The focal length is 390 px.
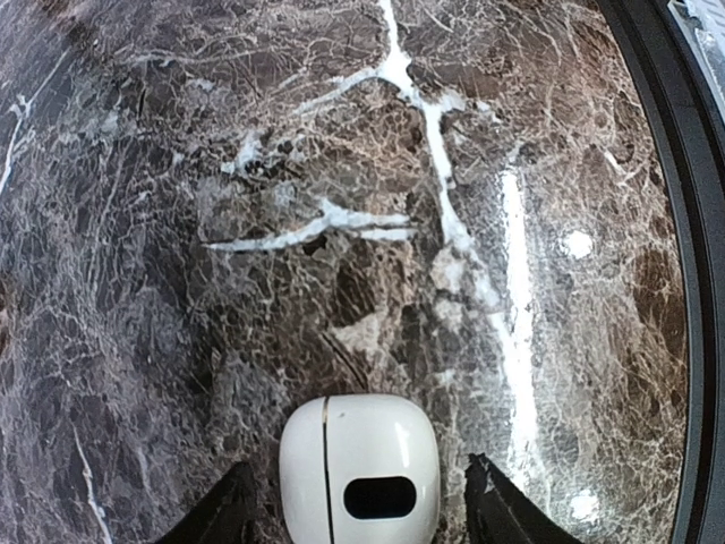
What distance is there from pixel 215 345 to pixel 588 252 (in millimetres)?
133

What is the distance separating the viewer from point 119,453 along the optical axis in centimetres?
11.9

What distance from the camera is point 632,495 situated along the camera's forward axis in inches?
3.92

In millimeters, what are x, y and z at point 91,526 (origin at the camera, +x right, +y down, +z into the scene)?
(-111, 107, 114)

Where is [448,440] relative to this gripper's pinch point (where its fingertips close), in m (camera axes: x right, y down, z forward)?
(0.027, -0.002, 0.020)

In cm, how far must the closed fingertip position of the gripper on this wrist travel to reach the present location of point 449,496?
3.5

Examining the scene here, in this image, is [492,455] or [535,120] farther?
[535,120]

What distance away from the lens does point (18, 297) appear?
0.451ft

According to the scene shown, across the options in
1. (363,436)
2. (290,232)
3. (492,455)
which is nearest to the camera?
(363,436)

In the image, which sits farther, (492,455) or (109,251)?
(109,251)

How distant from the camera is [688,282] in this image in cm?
11.2

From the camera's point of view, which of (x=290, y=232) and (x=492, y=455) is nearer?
(x=492, y=455)

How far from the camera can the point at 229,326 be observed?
12.5 cm

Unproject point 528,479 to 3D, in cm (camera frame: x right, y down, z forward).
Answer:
(5.7, 6.8, 10.6)

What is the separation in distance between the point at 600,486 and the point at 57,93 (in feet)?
1.04

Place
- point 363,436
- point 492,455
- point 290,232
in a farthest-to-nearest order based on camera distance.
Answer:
point 290,232 > point 492,455 > point 363,436

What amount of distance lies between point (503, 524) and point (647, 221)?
0.12 m

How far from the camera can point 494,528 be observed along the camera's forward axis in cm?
5.9

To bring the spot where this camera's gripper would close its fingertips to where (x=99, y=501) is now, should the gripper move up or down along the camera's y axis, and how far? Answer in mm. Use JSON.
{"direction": "down", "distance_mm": 39}

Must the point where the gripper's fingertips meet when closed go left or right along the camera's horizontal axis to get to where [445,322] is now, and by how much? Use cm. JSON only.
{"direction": "right", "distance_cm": 2.7}

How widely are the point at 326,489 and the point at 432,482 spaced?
2.6cm

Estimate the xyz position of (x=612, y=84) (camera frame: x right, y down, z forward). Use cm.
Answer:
(11.5, -8.4, 13.1)

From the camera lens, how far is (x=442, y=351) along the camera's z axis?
0.12 meters

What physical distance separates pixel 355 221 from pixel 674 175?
0.449 ft

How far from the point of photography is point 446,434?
0.11 meters

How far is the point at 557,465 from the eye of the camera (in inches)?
4.18

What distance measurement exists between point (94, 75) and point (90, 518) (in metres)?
0.22
